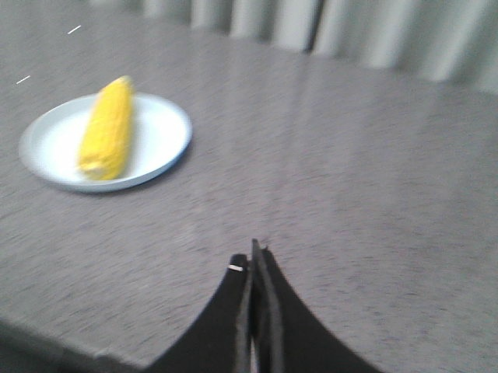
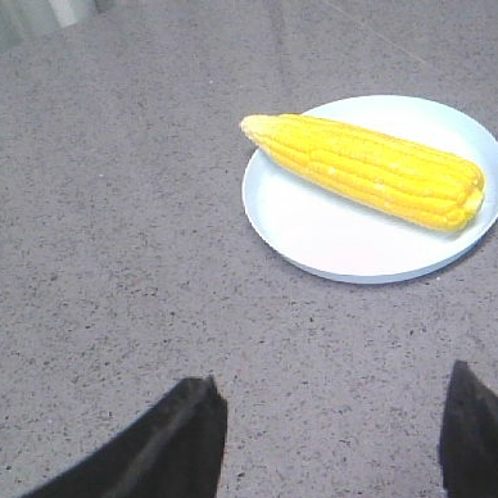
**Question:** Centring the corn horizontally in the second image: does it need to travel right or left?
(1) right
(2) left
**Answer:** (2)

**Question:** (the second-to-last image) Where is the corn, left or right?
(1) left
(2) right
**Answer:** (1)

